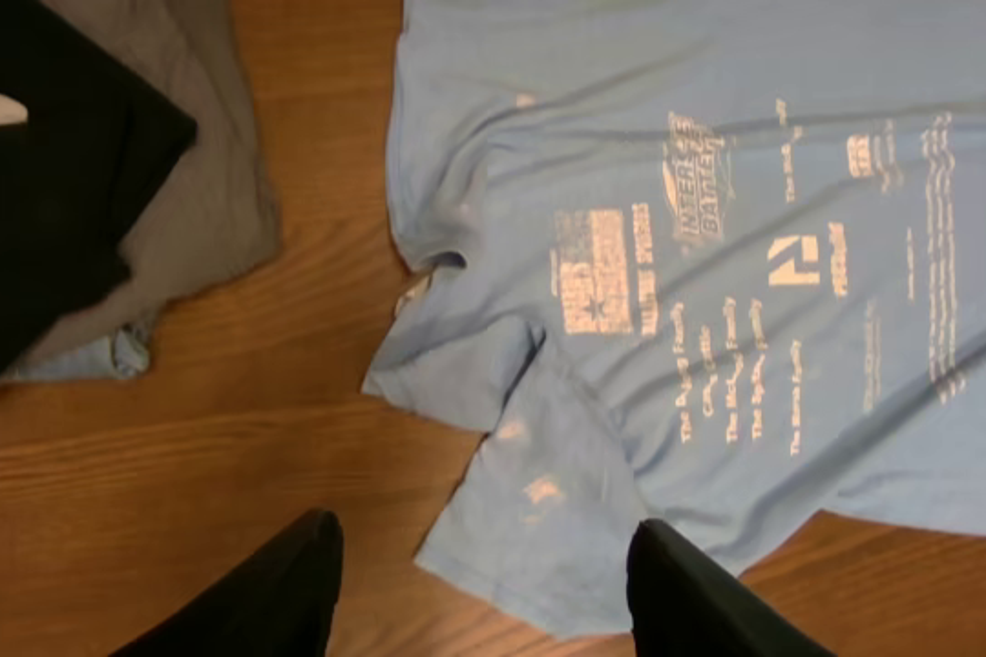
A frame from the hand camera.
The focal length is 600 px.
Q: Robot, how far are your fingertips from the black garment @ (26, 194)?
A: Distance is 325 millimeters.
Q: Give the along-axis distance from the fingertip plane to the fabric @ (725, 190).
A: Still 373 millimeters.
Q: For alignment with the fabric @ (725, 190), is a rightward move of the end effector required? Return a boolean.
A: true
